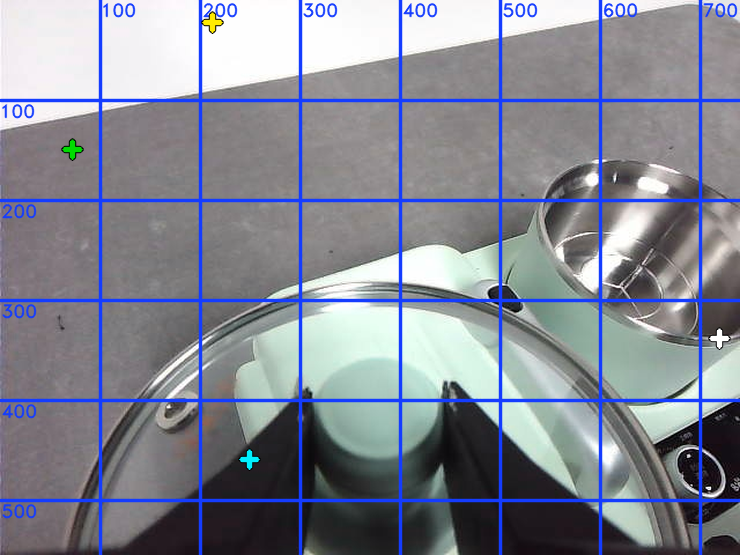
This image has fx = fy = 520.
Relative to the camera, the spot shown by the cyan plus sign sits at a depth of nine centimetres.
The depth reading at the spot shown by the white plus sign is thirty centimetres.
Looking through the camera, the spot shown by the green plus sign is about fifty-five centimetres away.
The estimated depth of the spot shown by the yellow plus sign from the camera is fifty-seven centimetres.
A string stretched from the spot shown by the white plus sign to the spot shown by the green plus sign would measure sixty centimetres.
